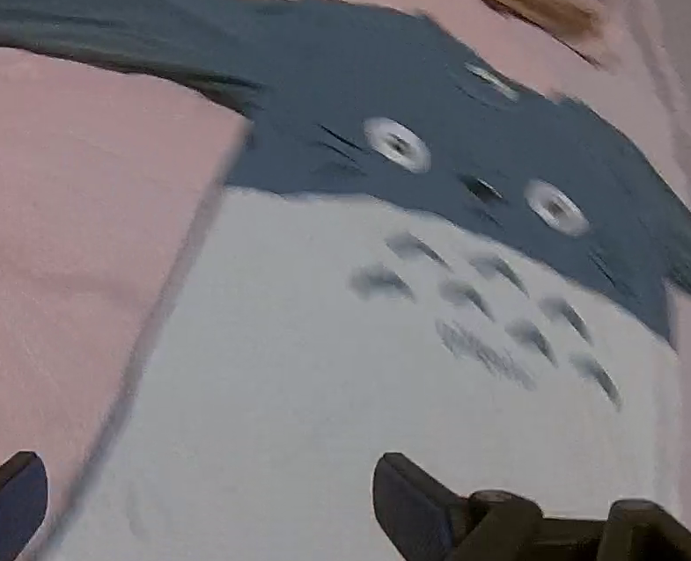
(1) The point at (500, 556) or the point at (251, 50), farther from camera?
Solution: I think the point at (251, 50).
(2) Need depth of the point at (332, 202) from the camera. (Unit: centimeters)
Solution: Close to 51.4 centimeters.
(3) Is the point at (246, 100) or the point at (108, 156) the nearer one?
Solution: The point at (108, 156) is in front.
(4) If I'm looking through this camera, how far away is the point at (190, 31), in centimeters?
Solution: The camera is 56.8 centimeters from the point at (190, 31).
